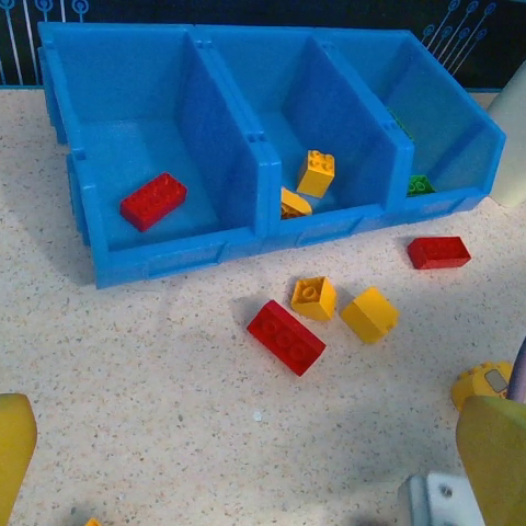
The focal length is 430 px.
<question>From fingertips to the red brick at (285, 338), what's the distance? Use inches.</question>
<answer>The red brick at (285, 338) sits 11.1in from the gripper's fingertips.</answer>
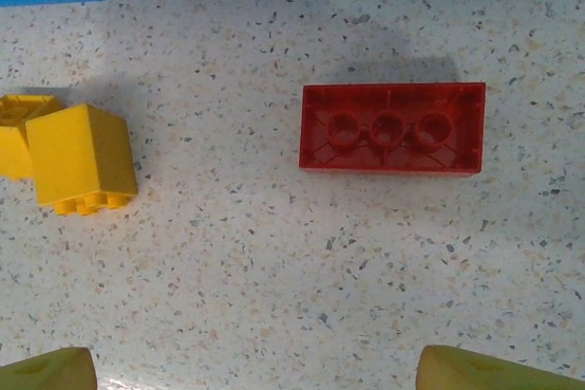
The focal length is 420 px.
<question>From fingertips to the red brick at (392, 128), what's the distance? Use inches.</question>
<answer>The red brick at (392, 128) sits 4.2in from the gripper's fingertips.</answer>
